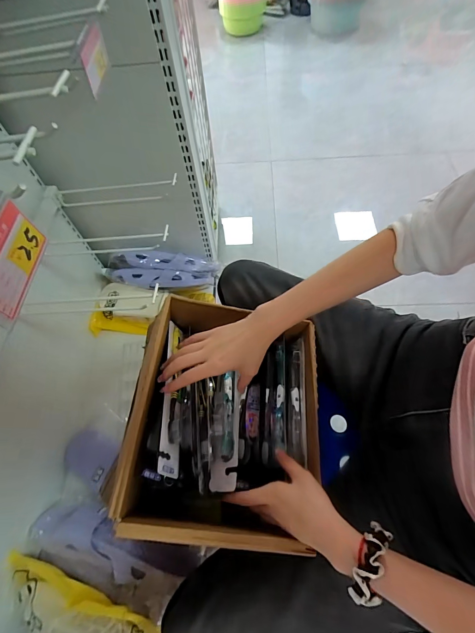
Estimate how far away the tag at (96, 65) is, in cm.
32.2
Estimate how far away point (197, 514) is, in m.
0.389
